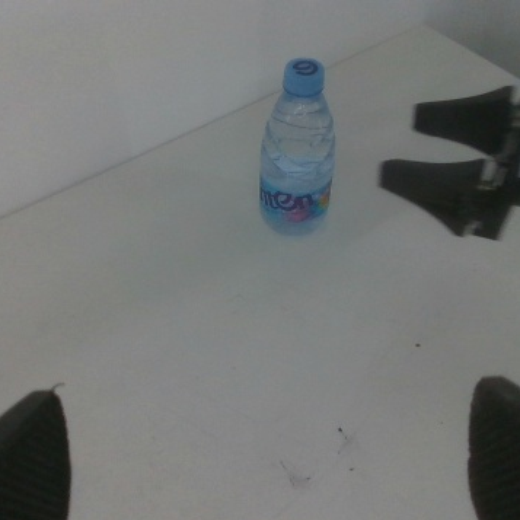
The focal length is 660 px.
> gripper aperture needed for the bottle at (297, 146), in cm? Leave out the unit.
6.2
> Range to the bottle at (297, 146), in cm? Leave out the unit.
54.2
